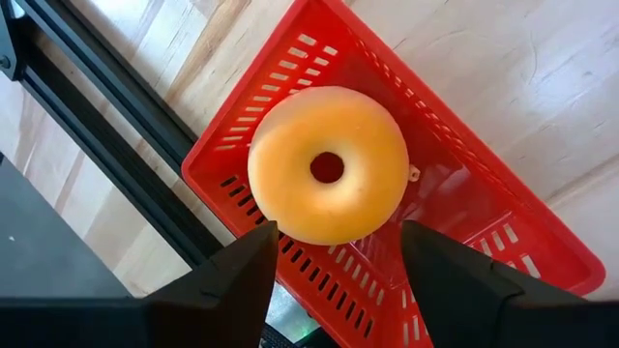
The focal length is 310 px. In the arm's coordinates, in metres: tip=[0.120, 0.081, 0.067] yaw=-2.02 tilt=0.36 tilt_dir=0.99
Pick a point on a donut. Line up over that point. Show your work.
Donut: pixel (327, 120)
Where the gripper would land: (365, 191)
Error right in the picture ≈ -0.018 m
Error up in the picture ≈ 0.033 m
Picture right, in the arm's axes = (cos(yaw), sin(yaw)) = (cos(-2.02), sin(-2.02)) = (-0.434, -0.901)
Picture up, in the arm's axes = (-sin(yaw), cos(yaw)) = (0.901, -0.434)
Move = error right × picture right + error up × picture up = -0.018 × (-0.434, -0.901) + 0.033 × (0.901, -0.434) = (0.038, 0.002) m
Target = tip + move = (0.120, 0.081) + (0.038, 0.002) = (0.158, 0.083) m
Distance to move = √(0.038² + 0.002²) = 0.038 m
Already lined up (within 0.02 m)? 0.038 ≥ 0.02, so no
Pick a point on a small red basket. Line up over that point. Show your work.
Small red basket: pixel (469, 198)
Where the gripper would land: (365, 191)
Error right in the picture ≈ 0.050 m
Error up in the picture ≈ -0.011 m
Picture right, in the arm's axes = (cos(yaw), sin(yaw)) = (cos(-2.02), sin(-2.02)) = (-0.434, -0.901)
Picture up, in the arm's axes = (-sin(yaw), cos(yaw)) = (0.901, -0.434)
Move = error right × picture right + error up × picture up = 0.050 × (-0.434, -0.901) + (-0.011) × (0.901, -0.434) = (-0.032, -0.040) m
Target = tip + move = (0.120, 0.081) + (-0.032, -0.040) = (0.088, 0.041) m
Distance to move = √((-0.032)² + (-0.040)²) = 0.051 m
Already lined up (within 0.02 m)? 0.051 ≥ 0.02, so no
